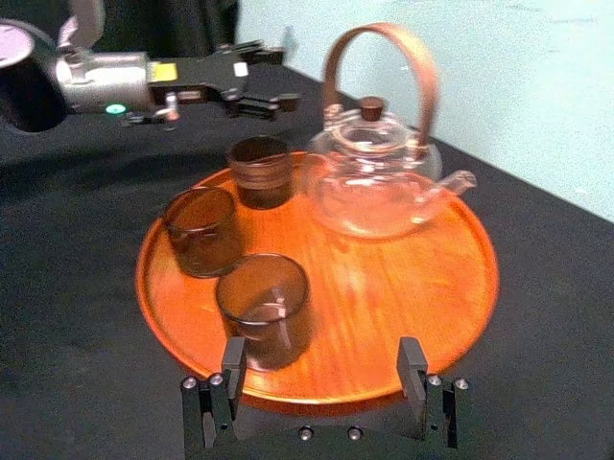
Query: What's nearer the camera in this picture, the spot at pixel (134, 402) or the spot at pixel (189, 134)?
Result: the spot at pixel (134, 402)
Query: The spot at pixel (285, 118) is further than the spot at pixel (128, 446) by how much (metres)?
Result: 0.385 metres
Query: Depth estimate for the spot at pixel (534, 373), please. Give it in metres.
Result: 0.268 metres
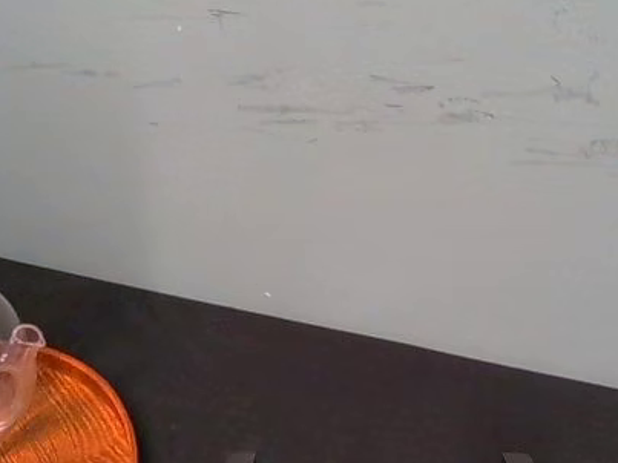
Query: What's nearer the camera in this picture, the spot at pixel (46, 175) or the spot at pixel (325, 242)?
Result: the spot at pixel (325, 242)
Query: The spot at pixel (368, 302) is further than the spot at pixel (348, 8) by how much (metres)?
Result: 0.070 metres
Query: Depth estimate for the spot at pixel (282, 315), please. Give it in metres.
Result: 0.478 metres
